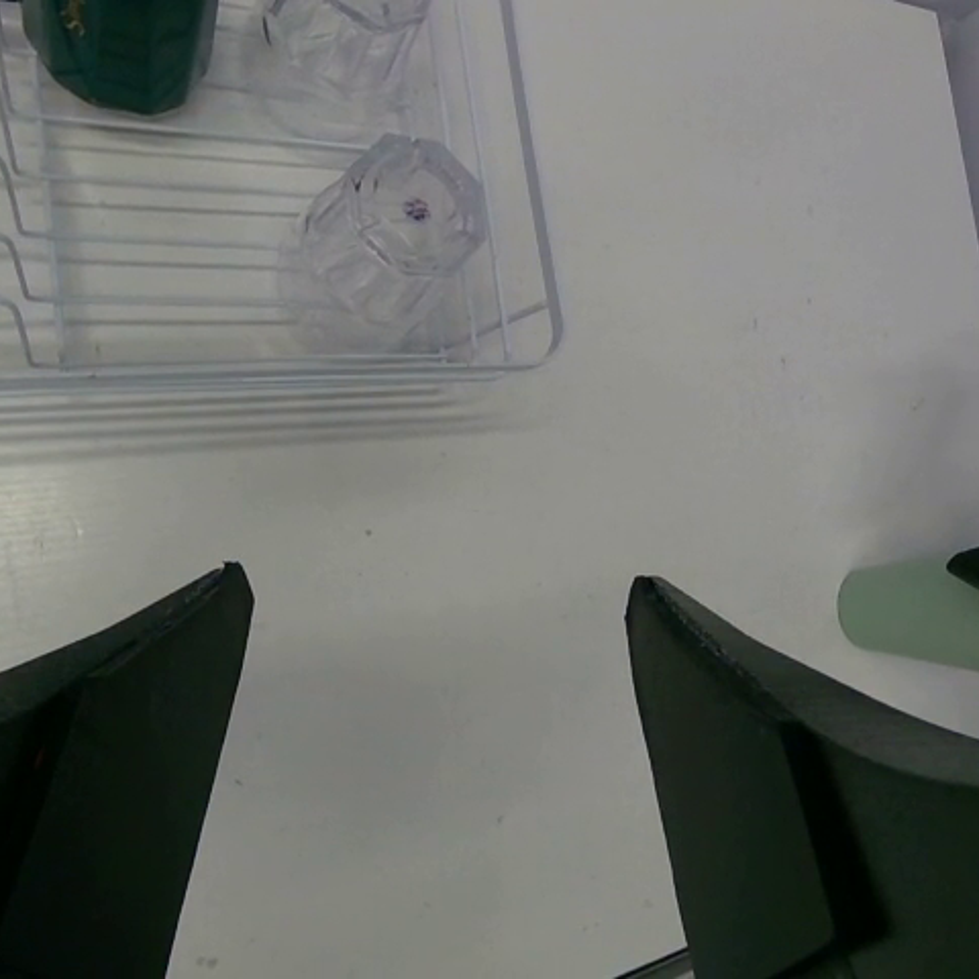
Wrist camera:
If the gripper moved a little to the right in this view, would it get closer to the mug?
A: no
B: yes
A
In the camera image, which one lacks the other on its left side: the mug or the tumbler?
A: the mug
B: the tumbler
A
If y increases upward from the bottom of the image, is the y of the mug minus the y of the tumbler negative or positive?
A: negative
B: positive
B
